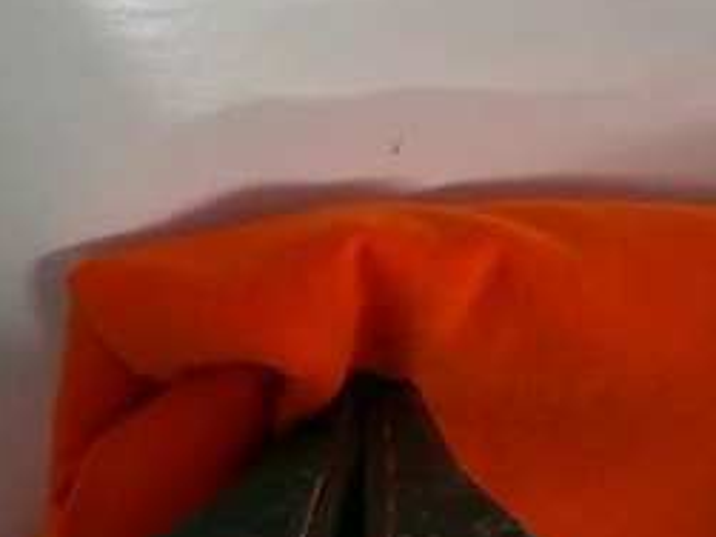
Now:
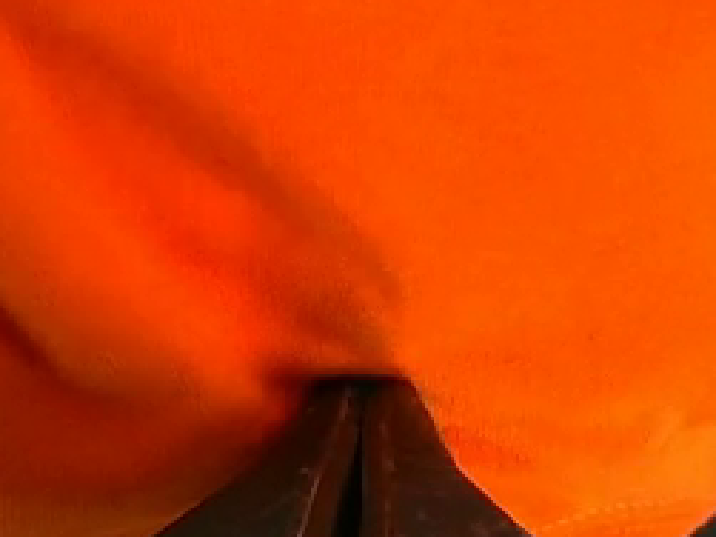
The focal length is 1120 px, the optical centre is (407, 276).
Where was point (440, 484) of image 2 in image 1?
on the gripper
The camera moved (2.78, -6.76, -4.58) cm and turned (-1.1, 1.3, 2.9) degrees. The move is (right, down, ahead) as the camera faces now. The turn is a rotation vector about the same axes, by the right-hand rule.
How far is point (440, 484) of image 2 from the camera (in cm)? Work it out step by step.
Match in image 1: it moves with the camera, so can't triangulate
Depth ≈ 10.2 cm
